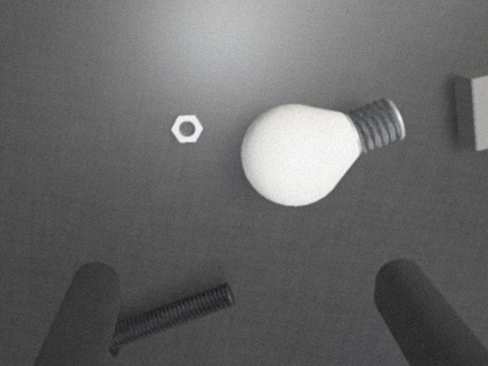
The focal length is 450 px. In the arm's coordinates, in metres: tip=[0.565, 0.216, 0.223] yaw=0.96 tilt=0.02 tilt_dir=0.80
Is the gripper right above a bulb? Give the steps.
Bulb: at (313, 147)
Where the gripper would land: (213, 110)
Error right in the image ≈ 0.048 m
Error up in the image ≈ -0.007 m
Image right, in the arm's axes = (cos(yaw), sin(yaw)) = (cos(0.96), sin(0.96)) = (0.574, 0.819)
Image up, in the arm's axes = (-sin(yaw), cos(yaw)) = (-0.819, 0.574)
Move = error right × image right + error up × image up = 0.048 × (0.574, 0.819) + (-0.007) × (-0.819, 0.574) = (0.033, 0.035) m
Goal = tip + move = (0.565, 0.216) + (0.033, 0.035) = (0.598, 0.251) m
Length of the move = √(0.033² + 0.035²) = 0.048 m
Lined up (within 0.02 m)? 0.048 ≥ 0.02, so no
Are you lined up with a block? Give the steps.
Block: at (487, 106)
Where the gripper would land: (213, 110)
Error right in the image ≈ 0.156 m
Error up in the image ≈ 0.003 m
Image right, in the arm's axes = (cos(yaw), sin(yaw)) = (cos(0.96), sin(0.96)) = (0.574, 0.819)
Image up, in the arm's axes = (-sin(yaw), cos(yaw)) = (-0.819, 0.574)
Move = error right × image right + error up × image up = 0.156 × (0.574, 0.819) + 0.003 × (-0.819, 0.574) = (0.087, 0.129) m
Goal = tip + move = (0.565, 0.216) + (0.087, 0.129) = (0.652, 0.345) m
Length of the move = √(0.087² + 0.129²) = 0.156 m
Lined up (within 0.02 m)? 0.156 ≥ 0.02, so no
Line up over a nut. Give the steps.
Nut: at (187, 135)
Where the gripper would land: (213, 110)
Error right in the image ≈ -0.017 m
Error up in the image ≈ -0.014 m
Image right, in the arm's axes = (cos(yaw), sin(yaw)) = (cos(0.96), sin(0.96)) = (0.574, 0.819)
Image up, in the arm's axes = (-sin(yaw), cos(yaw)) = (-0.819, 0.574)
Move = error right × image right + error up × image up = -0.017 × (0.574, 0.819) + (-0.014) × (-0.819, 0.574) = (0.002, -0.022) m
Goal = tip + move = (0.565, 0.216) + (0.002, -0.022) = (0.567, 0.194) m
Length of the move = √(0.002² + (-0.022)²) = 0.022 m
Lined up before the move (within 0.02 m)? 0.022 ≥ 0.02, so no
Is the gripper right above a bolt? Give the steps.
Bolt: at (170, 316)
Where the gripper would land: (213, 110)
Error right in the image ≈ -0.030 m
Error up in the image ≈ -0.135 m
Image right, in the arm's axes = (cos(yaw), sin(yaw)) = (cos(0.96), sin(0.96)) = (0.574, 0.819)
Image up, in the arm's axes = (-sin(yaw), cos(yaw)) = (-0.819, 0.574)
Move = error right × image right + error up × image up = -0.030 × (0.574, 0.819) + (-0.135) × (-0.819, 0.574) = (0.093, -0.102) m
Goal = tip + move = (0.565, 0.216) + (0.093, -0.102) = (0.658, 0.114) m
Length of the move = √(0.093² + (-0.102)²) = 0.138 m
Lined up (within 0.02 m)? 0.138 ≥ 0.02, so no
